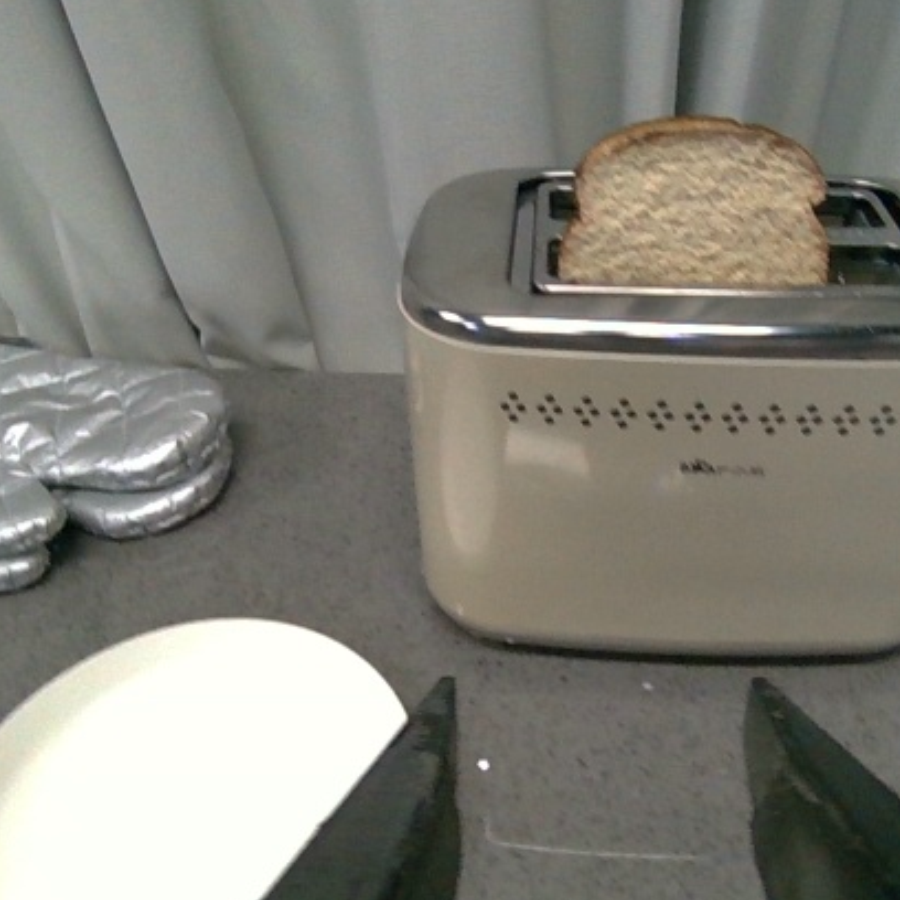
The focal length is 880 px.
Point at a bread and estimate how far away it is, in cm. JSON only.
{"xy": [689, 199], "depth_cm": 33.0}
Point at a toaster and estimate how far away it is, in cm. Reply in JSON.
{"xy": [658, 470], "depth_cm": 33.3}
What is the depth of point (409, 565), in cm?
46.6
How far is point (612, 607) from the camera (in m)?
0.385
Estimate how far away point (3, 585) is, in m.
0.446
